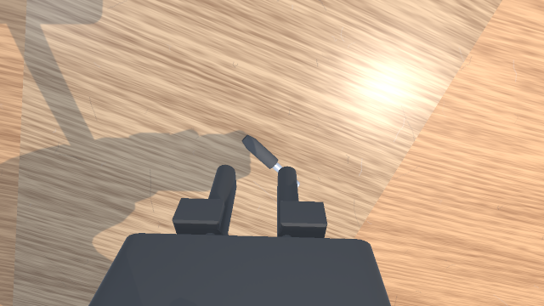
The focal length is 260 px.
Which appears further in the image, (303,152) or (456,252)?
(456,252)

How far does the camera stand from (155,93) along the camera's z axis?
20.3 cm

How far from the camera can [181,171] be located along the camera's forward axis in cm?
22.7

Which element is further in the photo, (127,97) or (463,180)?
(463,180)

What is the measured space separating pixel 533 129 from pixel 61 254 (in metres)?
0.45

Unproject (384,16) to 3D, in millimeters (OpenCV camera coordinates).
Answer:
(81, -98, 184)

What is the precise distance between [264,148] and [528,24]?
0.21 m

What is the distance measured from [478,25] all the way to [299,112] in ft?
0.47

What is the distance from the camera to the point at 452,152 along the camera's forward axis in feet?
0.73

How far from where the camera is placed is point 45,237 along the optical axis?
0.25 meters

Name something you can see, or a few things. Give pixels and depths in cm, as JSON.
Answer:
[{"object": "plug", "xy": [262, 153], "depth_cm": 20.9}]

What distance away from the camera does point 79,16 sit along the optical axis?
183 millimetres

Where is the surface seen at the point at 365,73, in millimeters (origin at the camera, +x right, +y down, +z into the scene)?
(72, -61, 198)

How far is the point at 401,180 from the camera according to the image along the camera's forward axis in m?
0.23

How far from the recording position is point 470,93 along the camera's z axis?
0.670ft

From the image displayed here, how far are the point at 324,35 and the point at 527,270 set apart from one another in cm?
32.3

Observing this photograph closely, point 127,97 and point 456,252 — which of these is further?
point 456,252

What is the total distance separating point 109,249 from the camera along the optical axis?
257mm
